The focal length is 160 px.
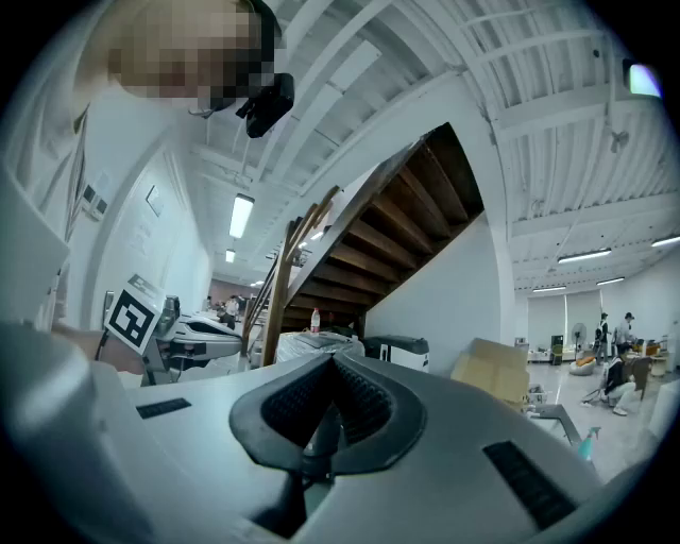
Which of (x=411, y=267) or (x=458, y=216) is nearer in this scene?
(x=458, y=216)

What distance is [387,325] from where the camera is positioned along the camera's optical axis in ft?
6.872

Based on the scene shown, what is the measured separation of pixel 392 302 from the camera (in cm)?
210.2

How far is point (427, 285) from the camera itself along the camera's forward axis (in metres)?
1.789

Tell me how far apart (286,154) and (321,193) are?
1.620 ft

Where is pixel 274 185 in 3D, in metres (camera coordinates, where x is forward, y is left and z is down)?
(1.325, 0.582, -0.816)

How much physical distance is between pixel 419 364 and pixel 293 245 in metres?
1.771

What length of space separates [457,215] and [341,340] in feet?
5.618

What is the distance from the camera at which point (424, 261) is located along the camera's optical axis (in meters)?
1.839

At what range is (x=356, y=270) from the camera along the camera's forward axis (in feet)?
5.793

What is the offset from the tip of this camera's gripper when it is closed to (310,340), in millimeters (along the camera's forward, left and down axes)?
(993, 186, 432)

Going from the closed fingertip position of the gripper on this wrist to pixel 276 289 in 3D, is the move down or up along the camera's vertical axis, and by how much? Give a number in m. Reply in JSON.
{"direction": "down", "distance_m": 0.130}

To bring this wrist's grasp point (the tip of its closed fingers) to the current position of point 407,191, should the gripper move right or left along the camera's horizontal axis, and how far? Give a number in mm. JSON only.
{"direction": "right", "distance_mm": 548}

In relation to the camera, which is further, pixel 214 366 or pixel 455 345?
pixel 214 366

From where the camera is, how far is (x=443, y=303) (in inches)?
63.64

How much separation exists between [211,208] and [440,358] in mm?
3753

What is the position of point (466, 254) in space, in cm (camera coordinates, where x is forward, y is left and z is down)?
(151.0, -145.0, -21.2)

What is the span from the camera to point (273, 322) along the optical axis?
1.655 metres

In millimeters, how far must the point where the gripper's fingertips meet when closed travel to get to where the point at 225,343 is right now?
184

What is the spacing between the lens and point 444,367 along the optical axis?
4.680 ft

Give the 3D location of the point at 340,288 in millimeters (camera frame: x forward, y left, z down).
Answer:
(1952, -36, 186)

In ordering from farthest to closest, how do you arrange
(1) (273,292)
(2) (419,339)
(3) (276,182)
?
(1) (273,292), (2) (419,339), (3) (276,182)

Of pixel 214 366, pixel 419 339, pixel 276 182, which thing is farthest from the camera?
pixel 214 366

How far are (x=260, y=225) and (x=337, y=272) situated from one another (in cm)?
175.9

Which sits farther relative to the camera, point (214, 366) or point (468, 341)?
point (214, 366)

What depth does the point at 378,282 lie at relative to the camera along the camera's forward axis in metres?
2.074

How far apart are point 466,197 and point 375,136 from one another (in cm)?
123.7
